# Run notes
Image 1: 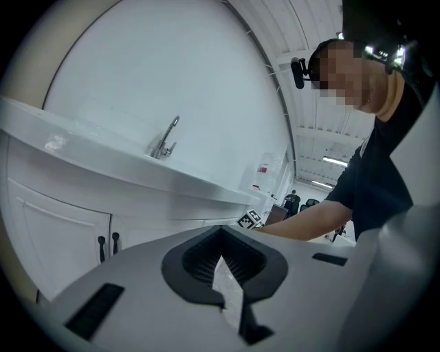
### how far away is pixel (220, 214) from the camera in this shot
approx. 0.423 m

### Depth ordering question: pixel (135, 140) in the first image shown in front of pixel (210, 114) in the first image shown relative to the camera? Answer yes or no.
yes

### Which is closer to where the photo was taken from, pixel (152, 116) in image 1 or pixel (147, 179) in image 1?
pixel (147, 179) in image 1

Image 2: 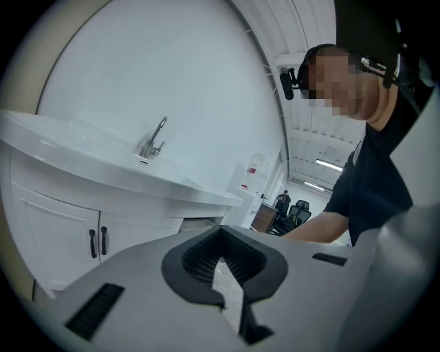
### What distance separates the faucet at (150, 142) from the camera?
approx. 0.529 m

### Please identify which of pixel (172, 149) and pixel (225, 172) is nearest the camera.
pixel (172, 149)

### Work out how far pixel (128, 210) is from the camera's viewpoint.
approx. 0.219 m

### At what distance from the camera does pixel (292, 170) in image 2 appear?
approx. 4.986 m

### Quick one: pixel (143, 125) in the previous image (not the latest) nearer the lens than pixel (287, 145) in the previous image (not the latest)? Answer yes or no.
yes

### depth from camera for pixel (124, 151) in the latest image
approx. 0.431 m

